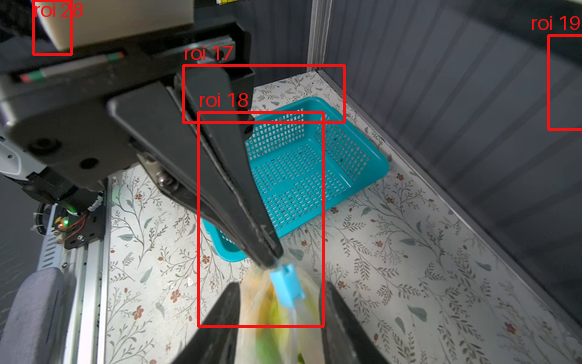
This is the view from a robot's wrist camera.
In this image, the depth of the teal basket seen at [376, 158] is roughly 41 centimeters.
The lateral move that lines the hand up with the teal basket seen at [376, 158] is 20 centimeters right.
